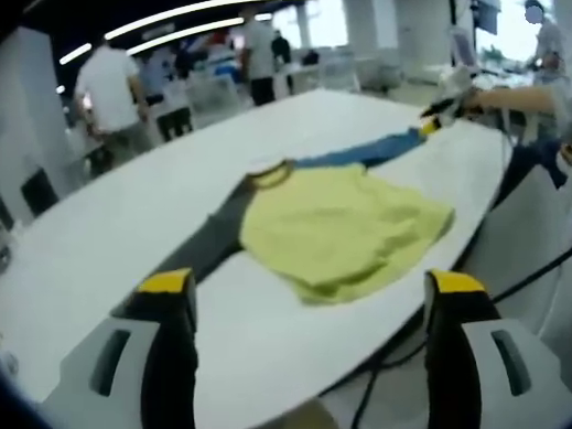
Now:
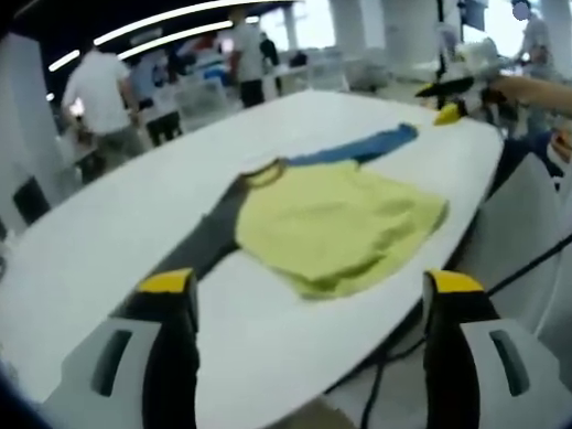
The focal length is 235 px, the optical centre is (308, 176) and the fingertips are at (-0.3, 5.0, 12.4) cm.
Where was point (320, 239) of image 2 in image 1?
[323, 244]
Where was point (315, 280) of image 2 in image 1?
[316, 285]
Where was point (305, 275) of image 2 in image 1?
[307, 279]
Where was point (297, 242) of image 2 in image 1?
[300, 245]
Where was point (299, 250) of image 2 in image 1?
[302, 254]
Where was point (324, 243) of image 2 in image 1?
[327, 248]
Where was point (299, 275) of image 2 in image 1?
[300, 279]
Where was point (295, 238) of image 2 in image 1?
[299, 242]
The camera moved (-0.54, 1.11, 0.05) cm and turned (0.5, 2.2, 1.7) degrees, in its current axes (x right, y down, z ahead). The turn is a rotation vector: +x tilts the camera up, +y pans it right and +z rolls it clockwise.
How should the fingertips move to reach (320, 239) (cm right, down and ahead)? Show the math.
Same point in image 1: (323, 244)
Lens distortion: small
With the camera's turn undone = (323, 244) rotated by (-0.5, -2.2, -1.7) degrees = (316, 246)
Shift in y = 246 - 239 = 7 px, too small to triangulate
Estimated depth ≈ 37.7 cm
Right of the camera ≈ 1.9 cm
Down from the camera ≈ 10.4 cm
From the fingertips = (right, down, depth) - fingertips = (1.9, 10.4, 37.7) - (-0.3, 5.0, 12.4) = (2.2, 5.4, 25.3) cm
Between the fingers? no
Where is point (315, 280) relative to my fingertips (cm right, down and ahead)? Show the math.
Same point in image 1: (316, 285)
Lens distortion: small
With the camera's turn undone = (316, 285) rotated by (-0.5, -2.2, -1.7) degrees = (310, 287)
Shift in y = 287 - 280 = 7 px, too small to triangulate
Estimated depth ≈ 29.7 cm
Right of the camera ≈ 0.9 cm
Down from the camera ≈ 14.1 cm
From the fingertips = (right, down, depth) - fingertips = (0.9, 14.1, 29.7) - (-0.3, 5.0, 12.4) = (1.2, 9.1, 17.3) cm
Between the fingers? no
